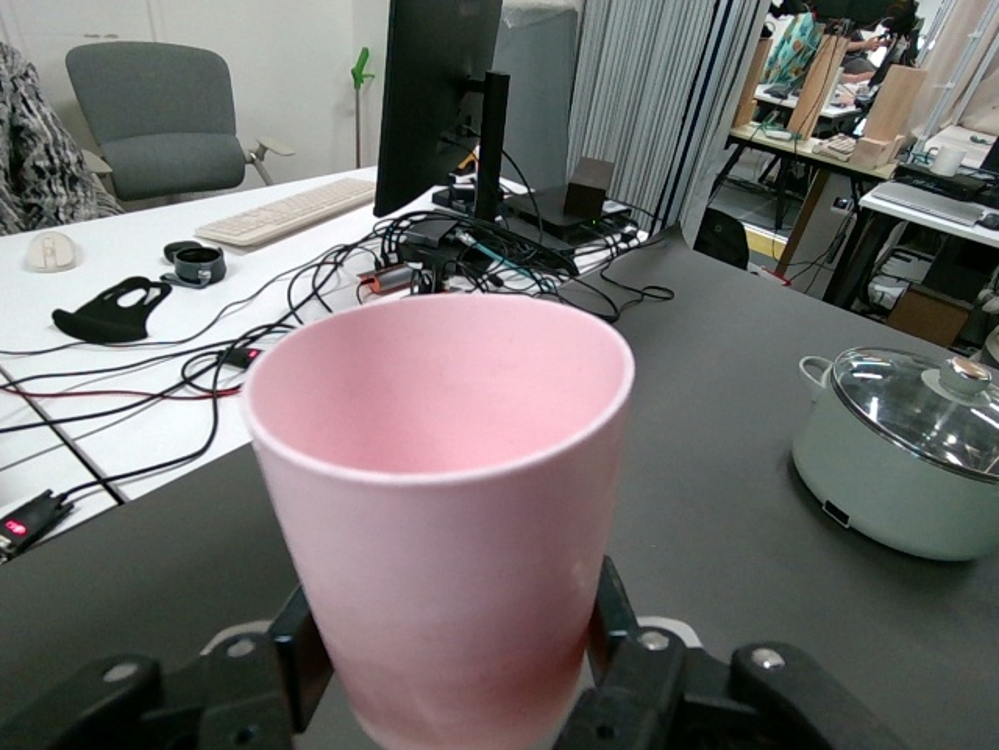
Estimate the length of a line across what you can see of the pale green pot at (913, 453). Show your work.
True span ≈ 23.8 cm
Edges: (895, 350), (895, 549)
Span in pixels = 549 − 350 = 199 px
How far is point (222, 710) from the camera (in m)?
0.089
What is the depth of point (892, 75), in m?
2.181
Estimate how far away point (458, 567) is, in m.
0.088
